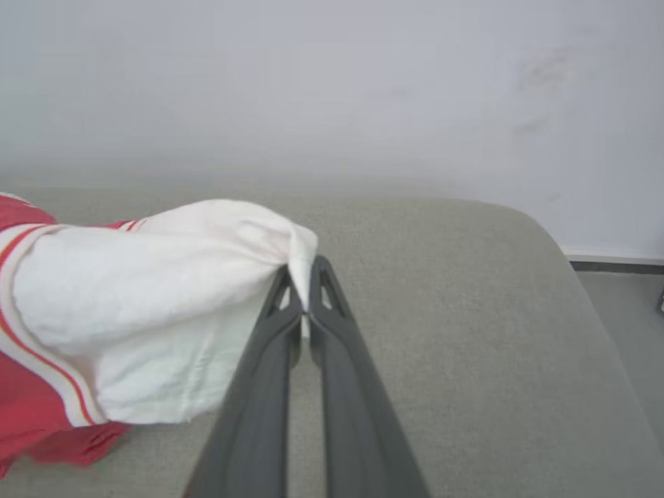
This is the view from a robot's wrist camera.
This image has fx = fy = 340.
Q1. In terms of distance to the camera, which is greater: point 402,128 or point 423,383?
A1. point 402,128

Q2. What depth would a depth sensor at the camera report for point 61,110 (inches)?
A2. 19.0

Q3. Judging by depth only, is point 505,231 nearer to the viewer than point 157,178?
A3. Yes

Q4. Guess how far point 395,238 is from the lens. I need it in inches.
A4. 15.4

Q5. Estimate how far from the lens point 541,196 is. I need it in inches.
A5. 25.2

